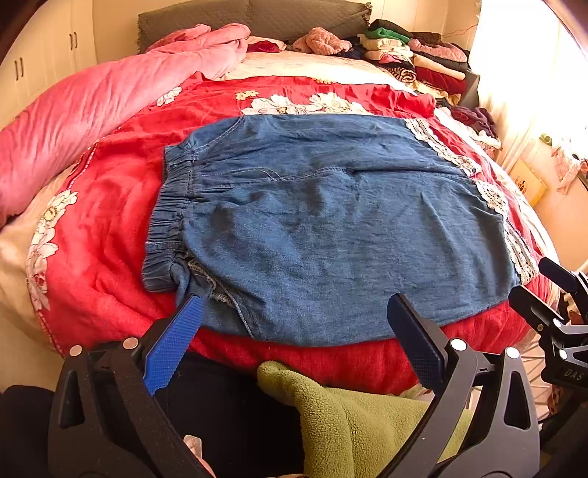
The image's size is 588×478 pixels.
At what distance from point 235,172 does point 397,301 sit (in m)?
0.210

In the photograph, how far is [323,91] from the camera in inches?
17.64

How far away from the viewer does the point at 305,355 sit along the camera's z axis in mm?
161

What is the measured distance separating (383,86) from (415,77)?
127.1 cm

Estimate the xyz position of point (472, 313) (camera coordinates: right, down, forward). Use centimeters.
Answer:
(18.7, 8.2, 17.1)

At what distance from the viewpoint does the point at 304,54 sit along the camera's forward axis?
3.928 ft

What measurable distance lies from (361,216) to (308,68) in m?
0.926

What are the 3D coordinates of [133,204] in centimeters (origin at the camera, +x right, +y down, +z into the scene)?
(-17.9, -3.3, 20.7)

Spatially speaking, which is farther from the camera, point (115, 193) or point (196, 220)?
point (115, 193)

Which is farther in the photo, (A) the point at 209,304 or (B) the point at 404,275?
(B) the point at 404,275

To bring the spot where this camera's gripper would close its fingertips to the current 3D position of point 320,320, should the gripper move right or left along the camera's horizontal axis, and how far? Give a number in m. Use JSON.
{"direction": "right", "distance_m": 0.021}

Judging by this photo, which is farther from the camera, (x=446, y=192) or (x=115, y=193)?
(x=446, y=192)

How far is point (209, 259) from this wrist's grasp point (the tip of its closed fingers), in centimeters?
7.6

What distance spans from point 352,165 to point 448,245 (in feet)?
0.490

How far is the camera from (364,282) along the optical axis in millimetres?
187

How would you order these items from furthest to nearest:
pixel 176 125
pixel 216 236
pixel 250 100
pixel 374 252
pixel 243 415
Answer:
pixel 250 100 > pixel 176 125 > pixel 374 252 > pixel 216 236 > pixel 243 415

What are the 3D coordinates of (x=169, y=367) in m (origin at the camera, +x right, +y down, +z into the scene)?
(-0.048, 0.052, 0.068)

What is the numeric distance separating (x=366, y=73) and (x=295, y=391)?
129.3cm

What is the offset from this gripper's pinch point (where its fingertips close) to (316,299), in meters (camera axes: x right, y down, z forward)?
(0.019, 0.016, 0.042)

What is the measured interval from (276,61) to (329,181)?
106.6cm

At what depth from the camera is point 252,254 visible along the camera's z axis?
17.8cm

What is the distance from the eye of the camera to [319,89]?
450 millimetres

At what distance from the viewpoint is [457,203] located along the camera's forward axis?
26.1 cm

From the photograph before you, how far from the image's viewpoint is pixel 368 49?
1.297 metres

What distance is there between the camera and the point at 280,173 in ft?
0.812

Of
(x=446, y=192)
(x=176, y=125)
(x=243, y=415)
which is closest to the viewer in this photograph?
(x=243, y=415)

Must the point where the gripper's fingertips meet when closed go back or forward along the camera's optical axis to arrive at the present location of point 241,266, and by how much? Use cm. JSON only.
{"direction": "forward", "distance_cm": 4.0}
